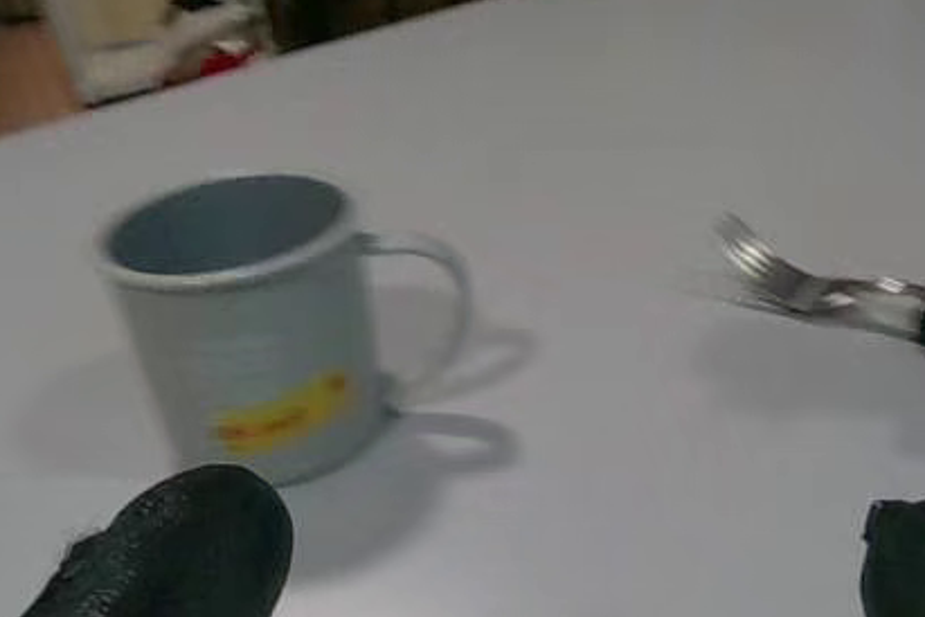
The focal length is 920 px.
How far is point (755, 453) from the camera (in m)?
0.299
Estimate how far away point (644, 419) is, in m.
0.317
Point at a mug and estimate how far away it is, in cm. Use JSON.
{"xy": [259, 307], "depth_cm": 25.0}
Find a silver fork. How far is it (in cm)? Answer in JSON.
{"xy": [782, 284], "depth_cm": 37.1}
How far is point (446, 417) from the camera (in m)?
0.324
